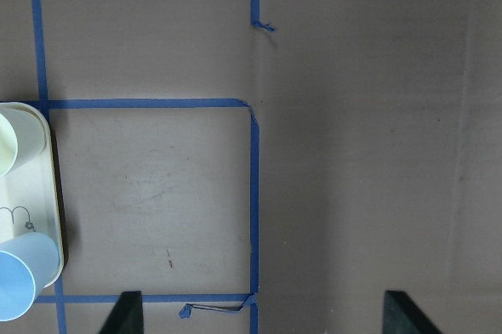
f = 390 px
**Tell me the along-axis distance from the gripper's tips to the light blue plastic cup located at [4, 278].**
27.6 centimetres

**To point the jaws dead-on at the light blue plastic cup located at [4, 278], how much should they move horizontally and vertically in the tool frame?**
left by 27.9 centimetres, then down by 11.3 centimetres

